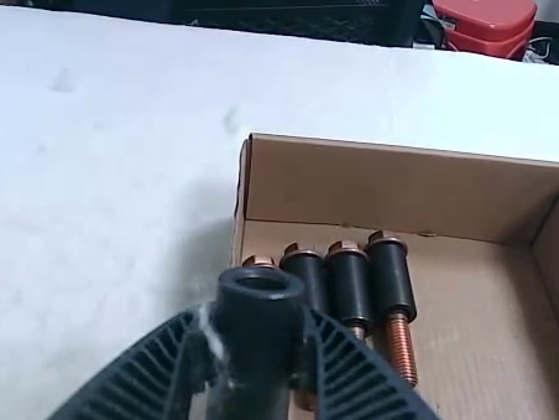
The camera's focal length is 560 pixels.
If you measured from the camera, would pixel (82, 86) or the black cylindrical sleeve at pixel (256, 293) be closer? the black cylindrical sleeve at pixel (256, 293)
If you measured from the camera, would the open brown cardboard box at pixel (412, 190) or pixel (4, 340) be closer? pixel (4, 340)
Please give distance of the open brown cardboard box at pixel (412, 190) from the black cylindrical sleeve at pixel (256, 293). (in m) about 0.157 metres
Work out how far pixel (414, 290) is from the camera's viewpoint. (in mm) about 252 millimetres
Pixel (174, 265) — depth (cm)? about 25.1 centimetres
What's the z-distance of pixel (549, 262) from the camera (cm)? about 26.0 centimetres
